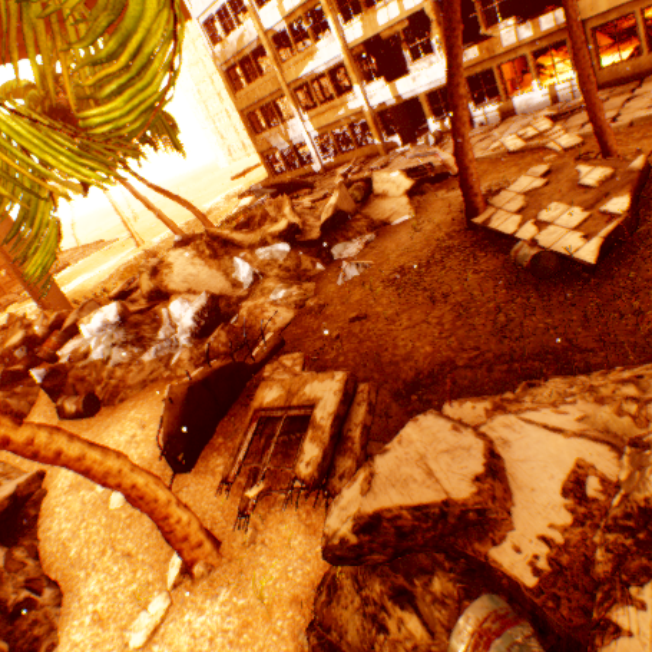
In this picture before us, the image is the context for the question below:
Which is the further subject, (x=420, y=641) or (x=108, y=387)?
(x=108, y=387)

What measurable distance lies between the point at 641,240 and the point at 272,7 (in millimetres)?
23378

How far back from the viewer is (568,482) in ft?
14.2

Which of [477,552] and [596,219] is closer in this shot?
[477,552]

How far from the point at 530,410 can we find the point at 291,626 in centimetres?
332

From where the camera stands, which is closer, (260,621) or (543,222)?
(260,621)

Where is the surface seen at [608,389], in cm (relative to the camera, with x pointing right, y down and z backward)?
(315, 67, -550)

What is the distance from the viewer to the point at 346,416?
5675 mm

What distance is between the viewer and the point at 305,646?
478 centimetres

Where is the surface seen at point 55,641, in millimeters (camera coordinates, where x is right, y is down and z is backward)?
(-3140, 3586, -5493)

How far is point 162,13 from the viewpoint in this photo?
172 cm

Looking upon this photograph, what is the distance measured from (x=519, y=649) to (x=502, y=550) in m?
1.05

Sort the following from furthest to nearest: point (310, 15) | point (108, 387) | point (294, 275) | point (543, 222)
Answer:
point (310, 15) > point (294, 275) > point (108, 387) > point (543, 222)

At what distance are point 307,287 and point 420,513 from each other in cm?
813

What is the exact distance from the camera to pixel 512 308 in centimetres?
820

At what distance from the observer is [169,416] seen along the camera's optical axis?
6.74 m

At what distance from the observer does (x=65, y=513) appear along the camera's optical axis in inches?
283

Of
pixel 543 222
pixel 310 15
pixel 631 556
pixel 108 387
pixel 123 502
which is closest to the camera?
pixel 631 556

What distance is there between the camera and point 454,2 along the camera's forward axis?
882 cm

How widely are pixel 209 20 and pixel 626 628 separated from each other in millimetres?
32539

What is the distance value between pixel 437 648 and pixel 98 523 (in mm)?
5056

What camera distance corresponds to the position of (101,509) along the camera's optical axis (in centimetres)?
699

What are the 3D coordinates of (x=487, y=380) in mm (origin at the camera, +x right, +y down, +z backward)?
(2323, 746, -6976)
